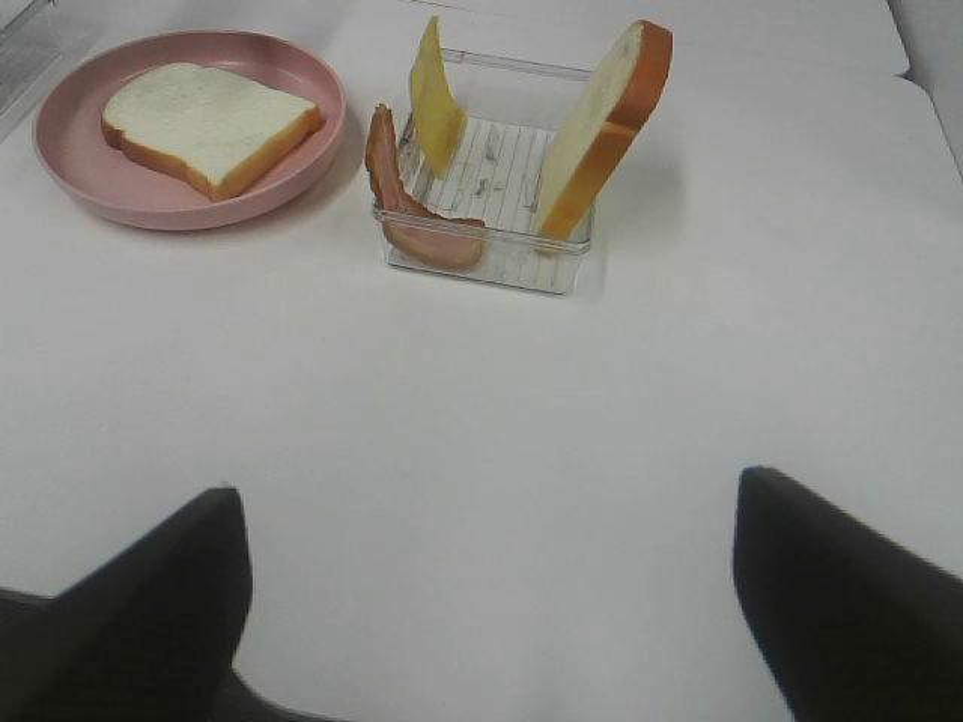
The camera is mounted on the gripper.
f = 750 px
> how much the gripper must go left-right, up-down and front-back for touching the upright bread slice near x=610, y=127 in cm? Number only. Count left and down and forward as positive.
(-7.9, -3.0, +33.2)
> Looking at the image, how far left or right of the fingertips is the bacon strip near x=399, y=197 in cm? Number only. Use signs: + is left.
+4.3
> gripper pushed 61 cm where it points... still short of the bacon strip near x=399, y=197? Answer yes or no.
No
